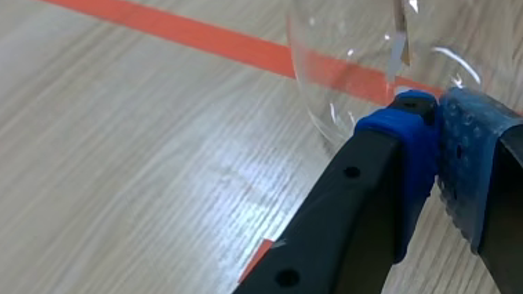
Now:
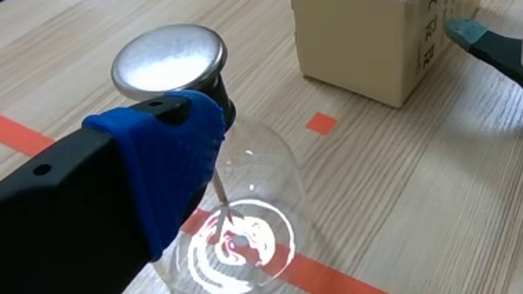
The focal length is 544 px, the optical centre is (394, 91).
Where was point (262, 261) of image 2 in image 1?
hidden
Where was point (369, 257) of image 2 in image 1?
out of view
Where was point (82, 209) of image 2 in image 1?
on the gripper
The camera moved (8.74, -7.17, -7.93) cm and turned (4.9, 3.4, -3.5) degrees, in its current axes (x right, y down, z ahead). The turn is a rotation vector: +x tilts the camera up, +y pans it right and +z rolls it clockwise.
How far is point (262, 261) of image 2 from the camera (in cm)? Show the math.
Same point in image 1: hidden, so can't triangulate
Estimated depth ≈ 32.0 cm
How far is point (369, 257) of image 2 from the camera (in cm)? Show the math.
Same point in image 1: out of view, so can't triangulate
Estimated depth ≈ 33.8 cm
